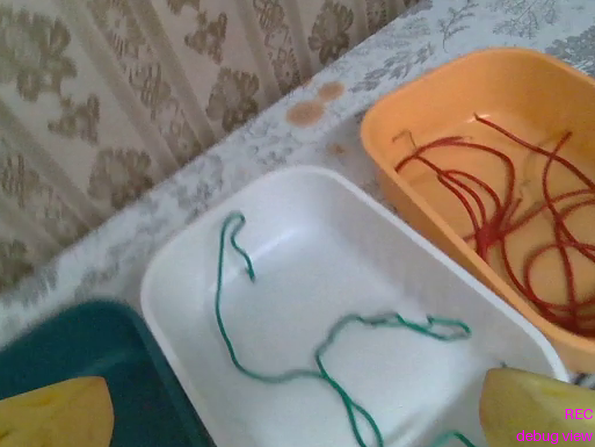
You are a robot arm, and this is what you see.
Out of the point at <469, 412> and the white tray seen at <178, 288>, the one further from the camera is the white tray seen at <178, 288>.
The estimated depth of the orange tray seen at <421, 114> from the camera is 0.382 m.
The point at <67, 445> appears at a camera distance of 0.077 m.
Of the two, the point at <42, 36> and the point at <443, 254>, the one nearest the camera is the point at <443, 254>.
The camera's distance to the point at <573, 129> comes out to 0.351 m.
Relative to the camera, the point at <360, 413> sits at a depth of 0.281 m.
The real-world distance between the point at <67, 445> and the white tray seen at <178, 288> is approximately 0.250 m.
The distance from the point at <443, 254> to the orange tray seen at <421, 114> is 0.161 m.
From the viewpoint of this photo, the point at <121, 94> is 0.396 m away.
